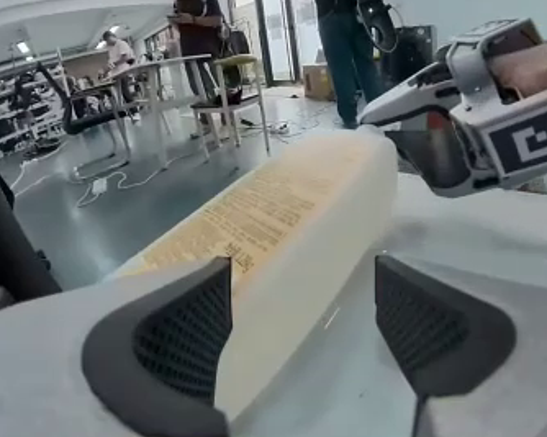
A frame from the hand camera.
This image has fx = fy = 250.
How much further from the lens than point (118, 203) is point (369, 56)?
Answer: About 0.24 m further away.
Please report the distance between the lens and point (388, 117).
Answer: 0.22 m.
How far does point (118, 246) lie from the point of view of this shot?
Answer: About 1.09 m from the camera.
